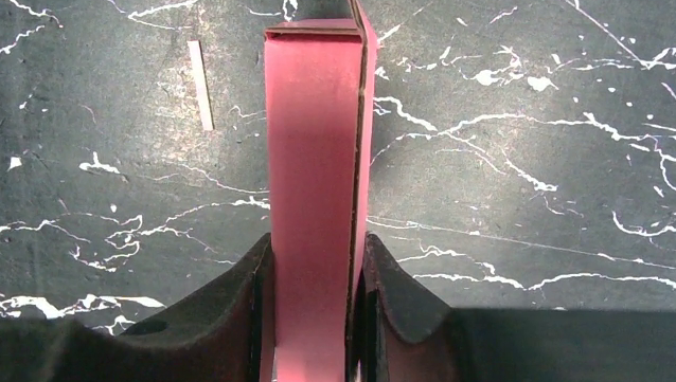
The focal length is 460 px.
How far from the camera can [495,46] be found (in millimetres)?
177

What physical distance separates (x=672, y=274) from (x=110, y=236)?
0.262 meters

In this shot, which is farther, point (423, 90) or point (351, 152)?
point (423, 90)

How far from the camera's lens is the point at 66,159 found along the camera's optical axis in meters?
0.192

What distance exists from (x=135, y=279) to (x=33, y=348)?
7.78 inches

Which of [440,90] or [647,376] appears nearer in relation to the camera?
[647,376]

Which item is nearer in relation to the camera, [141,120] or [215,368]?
[215,368]

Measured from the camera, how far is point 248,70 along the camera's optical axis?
0.180m

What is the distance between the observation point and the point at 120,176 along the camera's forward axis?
195 millimetres

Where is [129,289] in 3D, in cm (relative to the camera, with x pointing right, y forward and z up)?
(-9.7, 21.5, -4.6)

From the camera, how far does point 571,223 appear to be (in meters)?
0.206

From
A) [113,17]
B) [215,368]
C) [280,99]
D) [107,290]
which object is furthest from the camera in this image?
[107,290]

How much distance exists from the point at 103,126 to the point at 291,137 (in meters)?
0.117

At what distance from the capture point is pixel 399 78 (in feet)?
0.596

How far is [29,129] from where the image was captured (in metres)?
0.188

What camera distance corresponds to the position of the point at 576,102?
186 mm

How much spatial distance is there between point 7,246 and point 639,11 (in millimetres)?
283

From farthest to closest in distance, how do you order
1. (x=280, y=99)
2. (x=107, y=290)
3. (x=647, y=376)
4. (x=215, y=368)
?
(x=107, y=290) → (x=280, y=99) → (x=215, y=368) → (x=647, y=376)

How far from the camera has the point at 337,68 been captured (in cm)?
10.2

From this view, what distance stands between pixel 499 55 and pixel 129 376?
174 mm

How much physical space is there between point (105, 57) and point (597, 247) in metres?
0.226

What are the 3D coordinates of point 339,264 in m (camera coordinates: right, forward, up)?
(0.000, 0.112, -0.018)

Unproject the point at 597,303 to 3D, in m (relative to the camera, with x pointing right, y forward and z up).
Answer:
(0.127, 0.221, -0.055)
